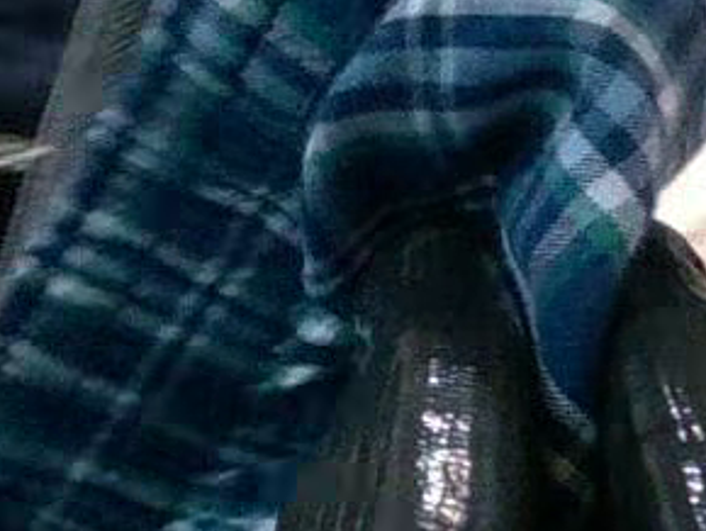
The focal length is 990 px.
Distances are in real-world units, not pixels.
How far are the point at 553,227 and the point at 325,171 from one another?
2.5cm

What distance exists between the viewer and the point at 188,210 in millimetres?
99

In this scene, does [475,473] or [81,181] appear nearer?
[475,473]

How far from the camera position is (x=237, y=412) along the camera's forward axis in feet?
0.353

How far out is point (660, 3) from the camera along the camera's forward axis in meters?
0.080

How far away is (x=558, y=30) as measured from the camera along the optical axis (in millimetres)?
77

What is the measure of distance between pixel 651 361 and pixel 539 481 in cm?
1.1

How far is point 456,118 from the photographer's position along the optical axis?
0.081 metres

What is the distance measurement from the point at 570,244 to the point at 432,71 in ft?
0.066

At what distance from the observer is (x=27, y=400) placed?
0.100m

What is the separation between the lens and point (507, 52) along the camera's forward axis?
0.258 feet

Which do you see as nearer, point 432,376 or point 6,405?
point 432,376

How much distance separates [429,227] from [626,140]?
1.9 centimetres

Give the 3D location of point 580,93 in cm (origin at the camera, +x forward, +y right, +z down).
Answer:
(7.6, 1.8, -1.3)

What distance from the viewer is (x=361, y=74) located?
0.280 ft

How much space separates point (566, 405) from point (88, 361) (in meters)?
0.051

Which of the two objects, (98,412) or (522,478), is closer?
(522,478)

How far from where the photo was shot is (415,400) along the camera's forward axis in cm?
6.3

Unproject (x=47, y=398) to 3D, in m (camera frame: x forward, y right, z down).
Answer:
(0.100, -0.029, 0.013)

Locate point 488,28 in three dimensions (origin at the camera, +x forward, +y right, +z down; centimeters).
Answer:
(7.9, 1.1, -1.9)

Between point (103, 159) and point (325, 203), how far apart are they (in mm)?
22
